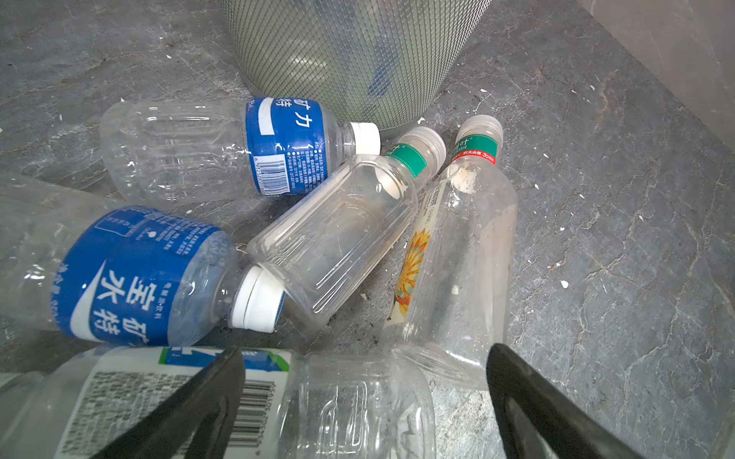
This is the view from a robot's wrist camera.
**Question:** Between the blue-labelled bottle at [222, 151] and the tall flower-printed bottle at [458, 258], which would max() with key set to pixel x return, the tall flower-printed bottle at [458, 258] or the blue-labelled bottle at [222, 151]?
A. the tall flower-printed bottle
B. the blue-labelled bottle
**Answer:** A

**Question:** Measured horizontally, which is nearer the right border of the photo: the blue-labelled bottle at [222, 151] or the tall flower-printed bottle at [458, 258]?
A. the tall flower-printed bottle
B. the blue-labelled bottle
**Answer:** A

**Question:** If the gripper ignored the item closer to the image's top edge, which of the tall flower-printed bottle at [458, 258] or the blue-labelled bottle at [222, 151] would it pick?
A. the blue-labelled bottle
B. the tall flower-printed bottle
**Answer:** B

